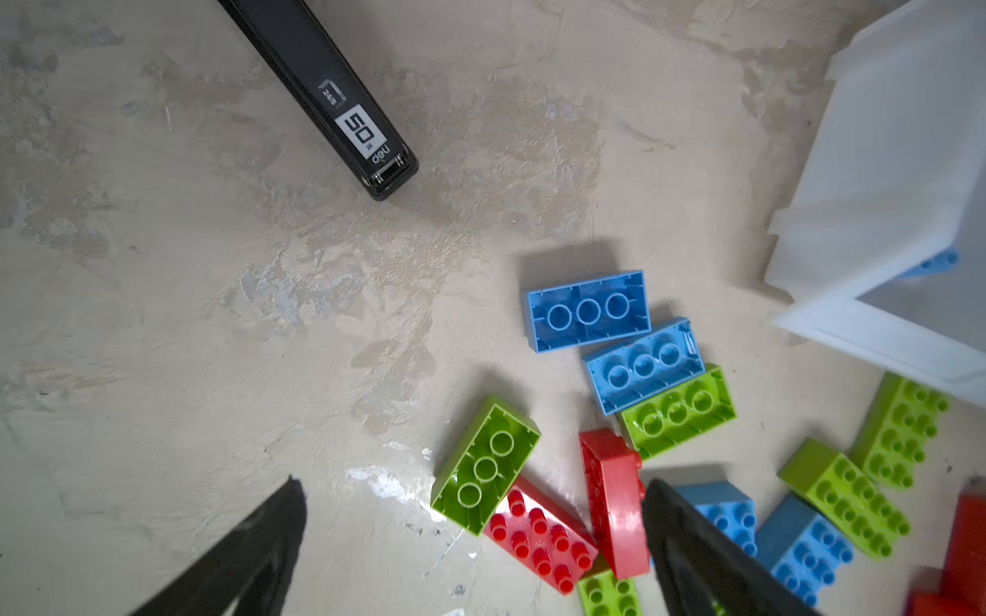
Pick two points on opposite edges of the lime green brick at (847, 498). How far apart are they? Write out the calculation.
True size ≈ 3.2 cm
Endpoints: (829, 519), (866, 477)
Size in the image = √((866 − 829)² + (519 − 477)²) = 56 px
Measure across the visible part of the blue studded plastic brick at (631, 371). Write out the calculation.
True size ≈ 6.4 cm
Endpoints: (594, 388), (696, 344)
Size in the image = √((696 − 594)² + (388 − 344)²) = 111 px
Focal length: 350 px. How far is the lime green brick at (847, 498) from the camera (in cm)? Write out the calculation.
Distance = focal length × true size / size in the image = 350 × 3.2 / 56 = 20.0 cm
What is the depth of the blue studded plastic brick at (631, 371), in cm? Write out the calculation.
Distance = focal length × true size / size in the image = 350 × 6.4 / 111 = 20.2 cm
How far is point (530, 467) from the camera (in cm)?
21.0
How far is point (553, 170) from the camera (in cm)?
20.1
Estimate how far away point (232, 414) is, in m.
0.199
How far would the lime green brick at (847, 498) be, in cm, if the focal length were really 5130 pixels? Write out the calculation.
Distance = focal length × true size / size in the image = 5130 × 3.2 / 56 = 293.1 cm
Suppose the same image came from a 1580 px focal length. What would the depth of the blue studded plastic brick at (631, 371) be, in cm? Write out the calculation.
Distance = focal length × true size / size in the image = 1580 × 6.4 / 111 = 91.1 cm
